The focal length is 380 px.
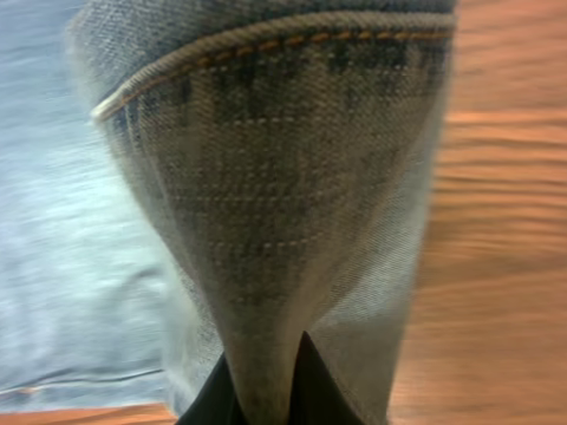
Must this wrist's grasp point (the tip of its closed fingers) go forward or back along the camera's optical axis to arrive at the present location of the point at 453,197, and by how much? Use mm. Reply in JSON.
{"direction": "forward", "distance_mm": 92}

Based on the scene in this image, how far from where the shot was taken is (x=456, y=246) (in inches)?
7.63

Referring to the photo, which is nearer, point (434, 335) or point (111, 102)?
point (111, 102)

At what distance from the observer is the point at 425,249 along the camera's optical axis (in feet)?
0.64

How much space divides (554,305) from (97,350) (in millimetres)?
256

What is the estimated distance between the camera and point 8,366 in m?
0.24

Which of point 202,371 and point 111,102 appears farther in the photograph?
point 202,371

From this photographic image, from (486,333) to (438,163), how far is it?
0.10m

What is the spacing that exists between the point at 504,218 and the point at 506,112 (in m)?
0.05

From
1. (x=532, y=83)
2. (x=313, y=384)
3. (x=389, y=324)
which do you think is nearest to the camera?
(x=313, y=384)

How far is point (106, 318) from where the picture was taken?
0.728 ft

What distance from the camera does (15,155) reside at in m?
0.20

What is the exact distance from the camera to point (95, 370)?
233 mm

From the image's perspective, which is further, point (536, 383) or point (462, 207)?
point (536, 383)

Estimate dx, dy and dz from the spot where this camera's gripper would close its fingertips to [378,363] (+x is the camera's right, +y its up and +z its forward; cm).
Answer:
(5.5, -4.7, 11.3)

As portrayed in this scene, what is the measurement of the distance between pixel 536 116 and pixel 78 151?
0.22 metres

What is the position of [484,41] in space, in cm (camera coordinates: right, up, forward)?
(8.7, 7.4, 16.7)

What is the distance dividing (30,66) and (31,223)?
8.4cm

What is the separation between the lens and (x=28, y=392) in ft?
0.80

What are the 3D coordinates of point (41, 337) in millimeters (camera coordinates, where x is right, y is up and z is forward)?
(-149, -77, 229)

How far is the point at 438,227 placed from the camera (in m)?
0.19

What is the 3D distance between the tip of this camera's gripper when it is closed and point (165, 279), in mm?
130

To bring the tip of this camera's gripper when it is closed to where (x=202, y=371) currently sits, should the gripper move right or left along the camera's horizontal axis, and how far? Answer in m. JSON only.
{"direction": "left", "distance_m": 0.041}

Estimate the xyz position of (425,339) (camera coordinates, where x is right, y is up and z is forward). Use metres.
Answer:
(0.077, -0.069, 0.210)

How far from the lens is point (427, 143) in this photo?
0.18 m

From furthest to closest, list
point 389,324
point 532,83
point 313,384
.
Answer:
point 389,324 → point 532,83 → point 313,384

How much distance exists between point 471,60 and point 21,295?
0.889 feet
